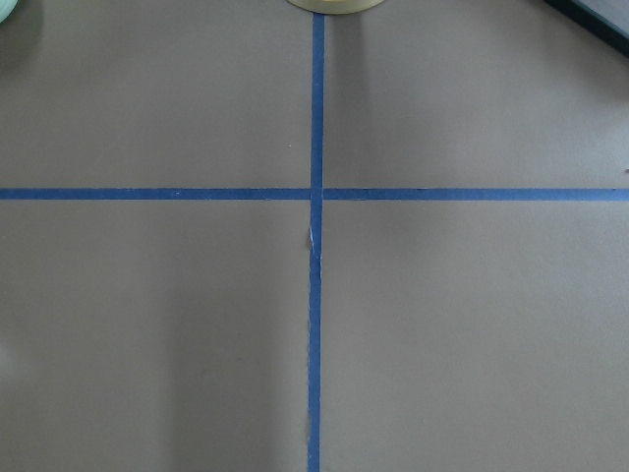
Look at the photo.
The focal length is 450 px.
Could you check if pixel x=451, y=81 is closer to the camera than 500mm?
yep
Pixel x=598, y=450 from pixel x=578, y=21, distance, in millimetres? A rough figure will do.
355
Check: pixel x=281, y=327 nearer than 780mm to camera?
yep
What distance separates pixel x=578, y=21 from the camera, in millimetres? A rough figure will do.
383
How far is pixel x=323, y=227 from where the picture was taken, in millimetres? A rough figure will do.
381
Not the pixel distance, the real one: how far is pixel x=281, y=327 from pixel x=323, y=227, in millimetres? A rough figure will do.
91
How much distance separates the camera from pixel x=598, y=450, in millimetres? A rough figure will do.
362
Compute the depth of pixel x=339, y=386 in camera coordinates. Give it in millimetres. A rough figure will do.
372
